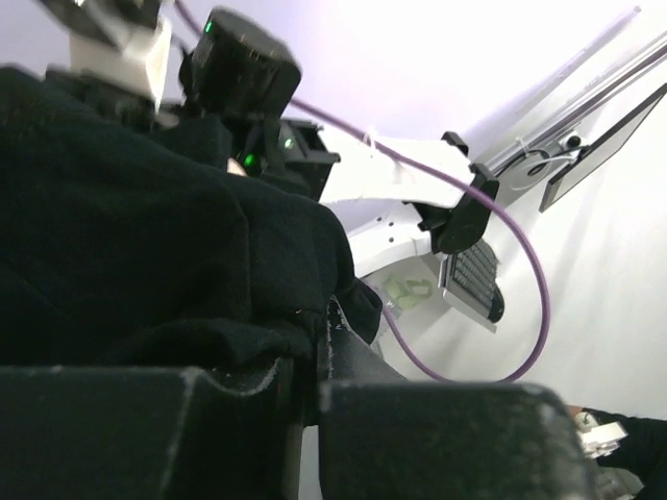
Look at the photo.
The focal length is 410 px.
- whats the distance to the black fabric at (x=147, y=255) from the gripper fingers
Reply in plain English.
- The black fabric at (x=147, y=255) lies roughly 2.3 in from the fingertips.
